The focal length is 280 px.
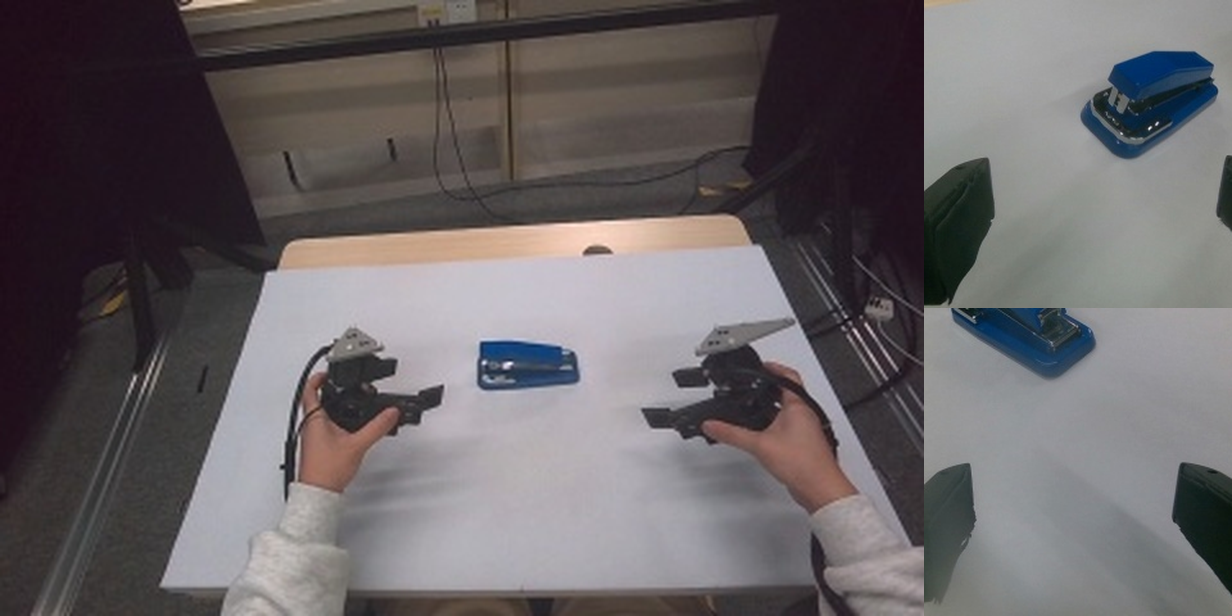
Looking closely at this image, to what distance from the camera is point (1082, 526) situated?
0.141m

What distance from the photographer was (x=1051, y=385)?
0.617 ft

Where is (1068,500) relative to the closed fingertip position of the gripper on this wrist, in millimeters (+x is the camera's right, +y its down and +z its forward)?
(-2, 14, 36)

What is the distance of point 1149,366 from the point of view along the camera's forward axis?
0.189 meters

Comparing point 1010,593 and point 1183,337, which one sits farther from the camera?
point 1183,337

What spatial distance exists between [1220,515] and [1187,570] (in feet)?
0.202

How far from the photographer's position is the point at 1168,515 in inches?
5.57

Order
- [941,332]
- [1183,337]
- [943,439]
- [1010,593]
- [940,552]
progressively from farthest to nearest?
[941,332] > [1183,337] > [943,439] > [1010,593] > [940,552]

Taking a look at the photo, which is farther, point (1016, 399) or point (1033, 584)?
point (1016, 399)

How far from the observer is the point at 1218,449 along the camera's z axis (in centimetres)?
15.7

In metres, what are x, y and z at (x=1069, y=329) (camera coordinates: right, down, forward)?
(-0.006, -0.091, 0.190)

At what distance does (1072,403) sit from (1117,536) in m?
0.087

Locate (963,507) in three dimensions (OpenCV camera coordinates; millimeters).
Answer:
(-36, 14, 84)

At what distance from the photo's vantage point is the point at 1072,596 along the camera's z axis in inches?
4.99

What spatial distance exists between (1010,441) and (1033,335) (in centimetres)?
7.7

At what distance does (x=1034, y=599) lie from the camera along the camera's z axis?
0.127 m

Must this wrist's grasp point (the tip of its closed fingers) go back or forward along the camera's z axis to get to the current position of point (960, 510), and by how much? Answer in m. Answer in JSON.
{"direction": "back", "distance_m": 0.031}

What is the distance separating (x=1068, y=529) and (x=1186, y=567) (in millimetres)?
56

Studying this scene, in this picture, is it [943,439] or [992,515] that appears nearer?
[992,515]

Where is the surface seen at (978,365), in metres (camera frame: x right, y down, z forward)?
(-0.076, -0.074, 0.205)

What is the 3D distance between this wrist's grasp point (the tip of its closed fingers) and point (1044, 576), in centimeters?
5.3

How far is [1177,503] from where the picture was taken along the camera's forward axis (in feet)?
0.320

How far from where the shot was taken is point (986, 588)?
0.426 ft

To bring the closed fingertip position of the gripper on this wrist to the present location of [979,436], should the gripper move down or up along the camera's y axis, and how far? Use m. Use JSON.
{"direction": "up", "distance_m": 0.022}

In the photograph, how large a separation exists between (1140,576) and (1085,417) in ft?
0.307

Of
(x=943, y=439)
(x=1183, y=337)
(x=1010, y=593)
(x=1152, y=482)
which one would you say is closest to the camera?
(x=1010, y=593)

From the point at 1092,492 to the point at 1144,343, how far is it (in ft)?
0.384
